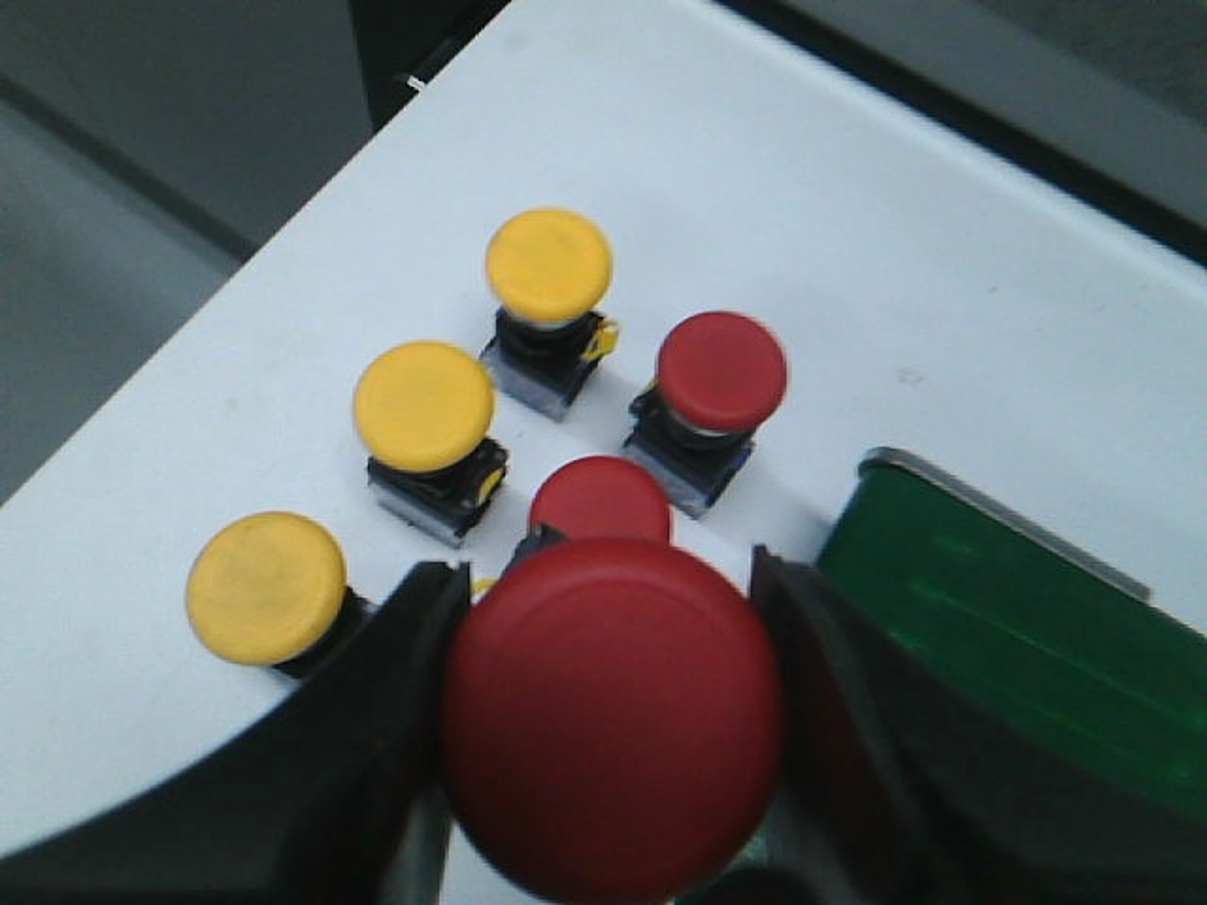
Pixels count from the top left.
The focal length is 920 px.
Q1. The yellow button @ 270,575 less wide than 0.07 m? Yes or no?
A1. Yes.

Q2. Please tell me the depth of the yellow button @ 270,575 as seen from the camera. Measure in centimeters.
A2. 23.1 cm.

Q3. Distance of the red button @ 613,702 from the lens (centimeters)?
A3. 9.8 cm.

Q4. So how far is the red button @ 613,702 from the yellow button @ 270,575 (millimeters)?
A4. 157 mm.

